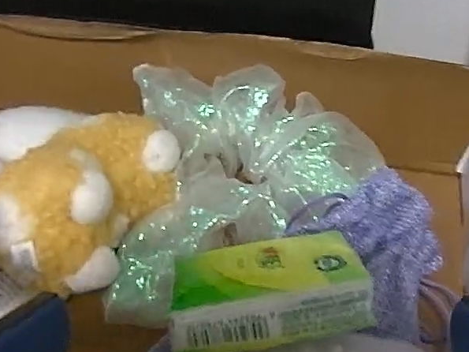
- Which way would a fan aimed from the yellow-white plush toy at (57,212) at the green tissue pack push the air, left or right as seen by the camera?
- right
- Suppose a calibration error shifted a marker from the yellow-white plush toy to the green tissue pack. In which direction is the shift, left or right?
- right
